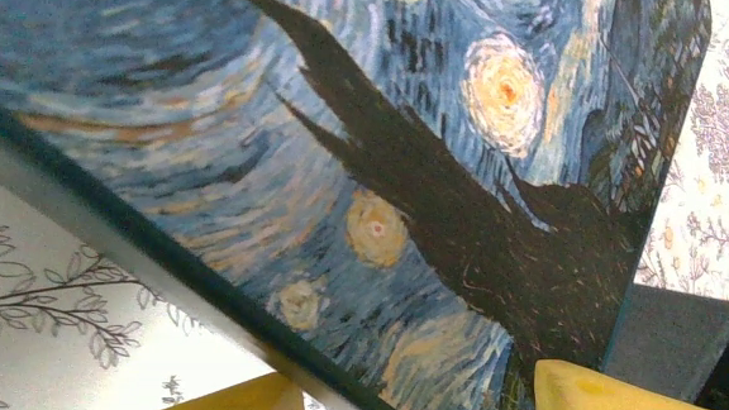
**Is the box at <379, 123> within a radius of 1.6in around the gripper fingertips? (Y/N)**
N

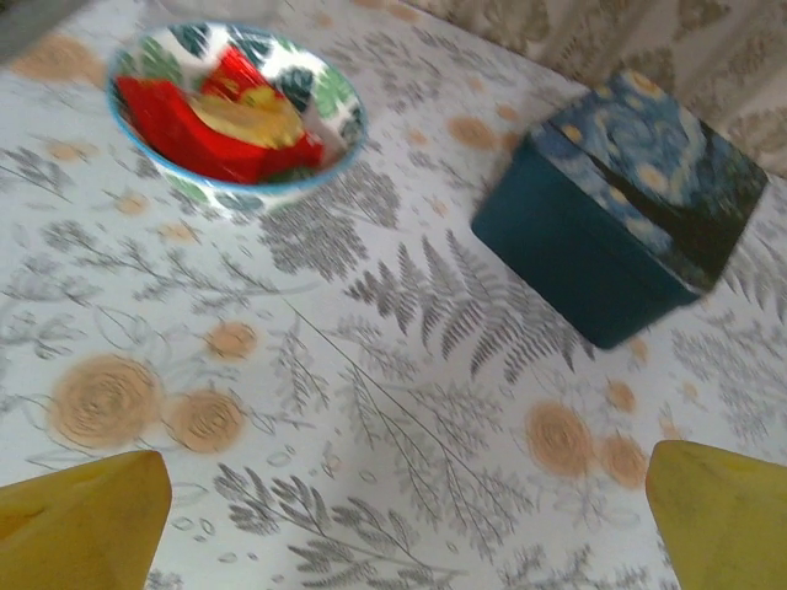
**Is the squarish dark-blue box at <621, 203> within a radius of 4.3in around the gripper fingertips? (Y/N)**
N

